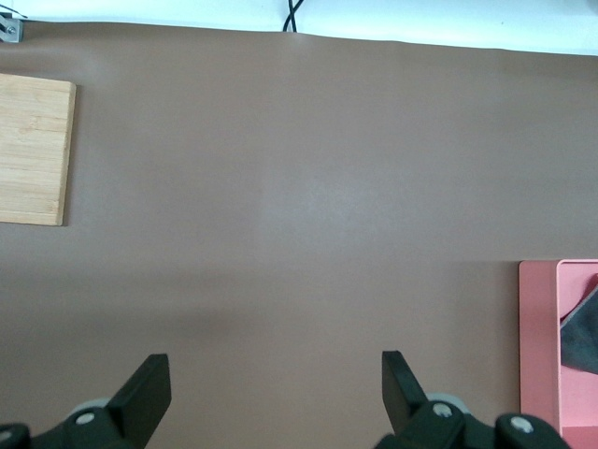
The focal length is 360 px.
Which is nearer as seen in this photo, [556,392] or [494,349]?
[556,392]

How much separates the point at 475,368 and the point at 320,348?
0.282 metres

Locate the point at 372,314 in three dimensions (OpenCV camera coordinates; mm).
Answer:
(124, 155, 630)

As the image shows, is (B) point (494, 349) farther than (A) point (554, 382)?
Yes

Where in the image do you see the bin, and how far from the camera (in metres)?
(537,347), 0.599 metres

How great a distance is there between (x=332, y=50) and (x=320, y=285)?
1.363ft

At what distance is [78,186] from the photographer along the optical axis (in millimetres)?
600

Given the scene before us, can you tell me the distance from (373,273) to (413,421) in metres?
0.540

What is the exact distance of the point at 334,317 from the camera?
0.625m

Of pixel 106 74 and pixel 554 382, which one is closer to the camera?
pixel 554 382

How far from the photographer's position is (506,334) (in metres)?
0.648

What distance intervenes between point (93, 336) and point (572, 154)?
35.71 inches

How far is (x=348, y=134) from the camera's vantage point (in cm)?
63.8

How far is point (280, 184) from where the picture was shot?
2.055 ft

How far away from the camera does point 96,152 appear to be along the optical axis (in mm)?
605

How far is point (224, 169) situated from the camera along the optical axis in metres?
0.620

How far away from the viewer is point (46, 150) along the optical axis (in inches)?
23.00

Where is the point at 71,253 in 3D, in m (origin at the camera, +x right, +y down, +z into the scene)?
(-0.381, 0.045, 0.595)
